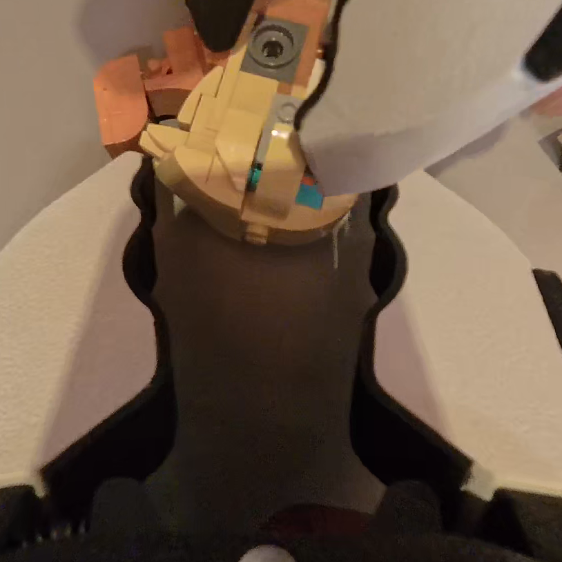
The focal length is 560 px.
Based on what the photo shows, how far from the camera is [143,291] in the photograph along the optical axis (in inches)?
4.13

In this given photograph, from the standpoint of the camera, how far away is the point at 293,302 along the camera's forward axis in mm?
154

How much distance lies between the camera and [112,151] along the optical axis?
14.1 centimetres

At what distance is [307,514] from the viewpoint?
0.431ft

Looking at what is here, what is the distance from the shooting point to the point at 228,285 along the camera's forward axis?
0.155 meters

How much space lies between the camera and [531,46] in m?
0.053

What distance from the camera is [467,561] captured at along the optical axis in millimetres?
56

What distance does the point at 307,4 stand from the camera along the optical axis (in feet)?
0.410

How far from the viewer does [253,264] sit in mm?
155
